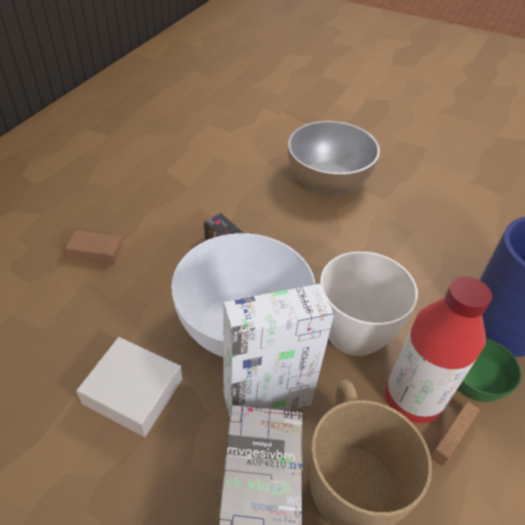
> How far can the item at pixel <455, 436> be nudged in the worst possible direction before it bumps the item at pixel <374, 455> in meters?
0.038
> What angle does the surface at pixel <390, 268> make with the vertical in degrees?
2
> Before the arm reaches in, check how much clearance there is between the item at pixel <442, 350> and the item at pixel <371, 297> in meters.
0.015
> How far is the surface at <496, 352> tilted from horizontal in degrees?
79
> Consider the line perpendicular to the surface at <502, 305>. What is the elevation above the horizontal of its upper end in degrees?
1
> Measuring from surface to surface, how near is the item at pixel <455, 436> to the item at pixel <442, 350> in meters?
0.012
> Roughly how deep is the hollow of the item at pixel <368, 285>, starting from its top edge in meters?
0.075
